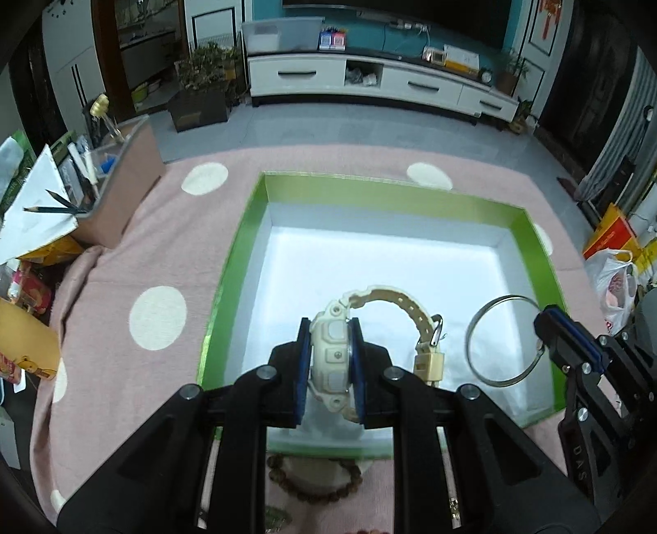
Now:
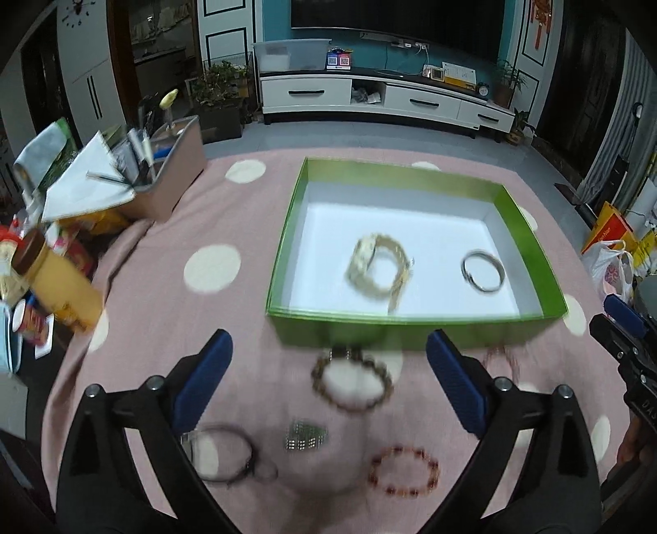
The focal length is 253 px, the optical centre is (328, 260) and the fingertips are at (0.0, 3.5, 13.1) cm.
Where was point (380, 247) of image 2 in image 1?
[372, 301]
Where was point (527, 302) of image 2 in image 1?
[537, 379]
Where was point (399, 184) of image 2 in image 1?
[391, 205]
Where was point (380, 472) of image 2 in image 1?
out of view
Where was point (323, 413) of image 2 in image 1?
[282, 497]
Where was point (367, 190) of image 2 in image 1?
[348, 212]
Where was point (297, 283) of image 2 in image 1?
[252, 339]
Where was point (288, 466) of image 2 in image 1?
out of view
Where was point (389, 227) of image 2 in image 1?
[376, 262]
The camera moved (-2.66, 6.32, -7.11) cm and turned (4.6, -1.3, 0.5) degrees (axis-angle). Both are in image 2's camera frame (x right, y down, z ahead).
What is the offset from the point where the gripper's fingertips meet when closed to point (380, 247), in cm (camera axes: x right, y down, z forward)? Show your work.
In image 1: (372, 301)
Lens distortion: small
With the camera's turn undone = (372, 301) rotated by (-4.6, 1.3, -0.5) degrees = (379, 322)
Disparity in y = 322 - 247 = 75 px
Pixels from centre = 322 - 260 = 62 px
Depth = (focal length * move down - pixels from centre * move ahead) / disparity = (253 * 6.32 - 62 * (-7.11)) / 75 = (1598.96 - (-440.82)) / 75 = 2039.78 / 75 = 27.2 cm
Right of the camera = (x - centre x) * depth / focal length = (380 - 328) * 27.2 / 253 = 5.6 cm
Down from the camera = (y - centre y) * depth / focal length = (247 - 260) * 27.2 / 253 = -1.4 cm
Offset = (right, down, depth) - fingertips = (5.6, -1.4, 27.2) - (0.0, 3.5, 13.1) = (5.6, -4.9, 14.1) cm
If I closed now, would that point be between the fingertips? no
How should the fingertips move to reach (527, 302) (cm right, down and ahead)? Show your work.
In image 1: (537, 379)
Lens distortion: too large to triangulate
Depth by eye: about 22.3 cm
Right of the camera: about 23.0 cm
Down from the camera: about 4.9 cm
Offset = (right, down, depth) - fingertips = (23.0, 4.9, 22.3) - (0.0, 3.5, 13.1) = (23.0, 1.4, 9.2) cm
If I closed now, would that point be between the fingertips? no
